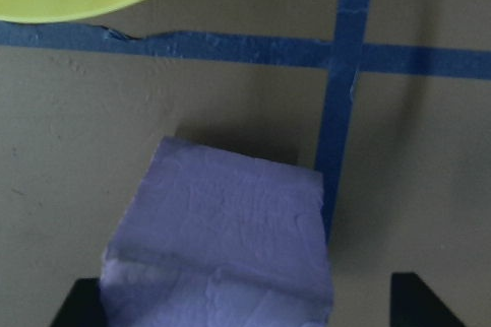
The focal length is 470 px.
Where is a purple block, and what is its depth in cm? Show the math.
Position in the image: (221, 254)
Edge pixels: (108, 246), (324, 246)
Size in pixels = 324 - 108 = 216 px
Actual size ~ 5.9 cm
Distance from the camera = focal length * actual size / size in pixels = 470 * 5.9 / 216 = 12.8 cm
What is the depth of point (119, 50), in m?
0.166
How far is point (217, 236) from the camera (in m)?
0.129
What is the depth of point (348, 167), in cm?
17.4
